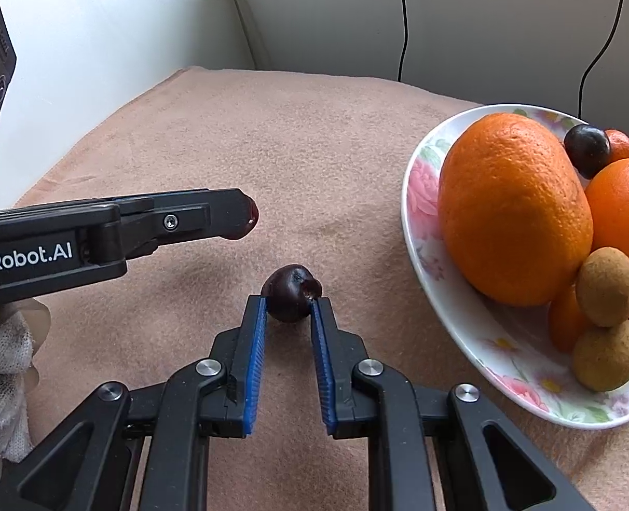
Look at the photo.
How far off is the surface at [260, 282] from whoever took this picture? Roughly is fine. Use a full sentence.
The camera sees the surface at [260, 282] at a depth of 15 centimeters.
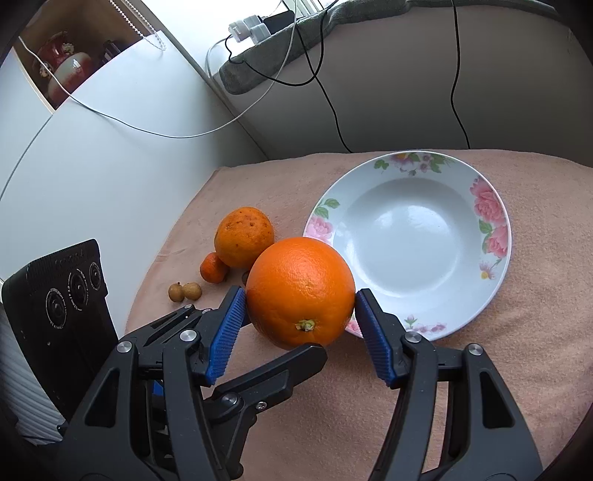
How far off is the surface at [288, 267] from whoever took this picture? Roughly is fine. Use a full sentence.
The camera sees the surface at [288, 267] at a depth of 11 centimeters.
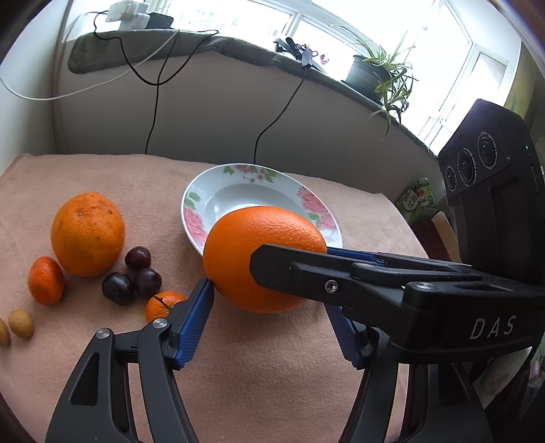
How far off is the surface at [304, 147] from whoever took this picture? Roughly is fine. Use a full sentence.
The camera sees the surface at [304, 147] at a depth of 48 centimeters.
